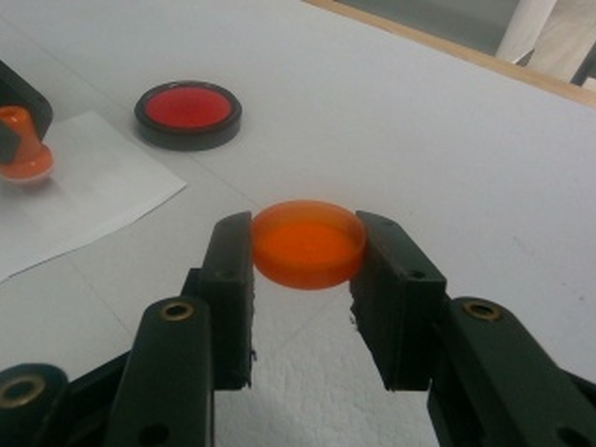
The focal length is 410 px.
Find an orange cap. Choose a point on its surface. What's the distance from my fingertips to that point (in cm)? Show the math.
Where the fingertips would meet: pixel (299, 246), depth ~ 11.2 cm
Orange cap: pixel (28, 170), depth ~ 19.7 cm
Ahead = object depth - fingertip depth = 19.7 - 11.2 = 8.5 cm
Right of the fingertips ~ -12.6 cm
Down from the fingertips ~ -3.2 cm
Distance = sqrt(ahead**2 + right**2 + down**2) = sqrt(8.5**2 + (-12.6)**2 + (-3.2)**2) = 15.5 cm
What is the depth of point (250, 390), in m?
0.148
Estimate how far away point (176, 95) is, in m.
0.274
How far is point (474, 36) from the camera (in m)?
1.449
